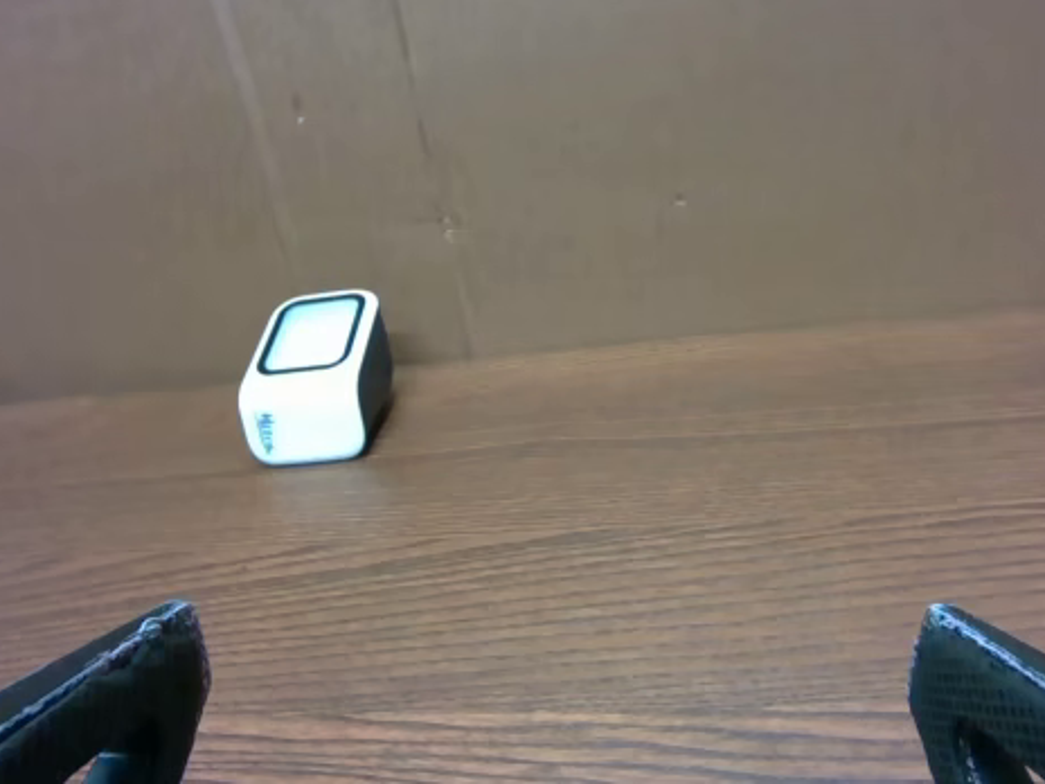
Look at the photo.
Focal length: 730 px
> gripper aperture needed for the scanner? (in centimetres)
11.0 centimetres
> How much distance separates the camera from the scanner? (in centimetres)
51.4 centimetres
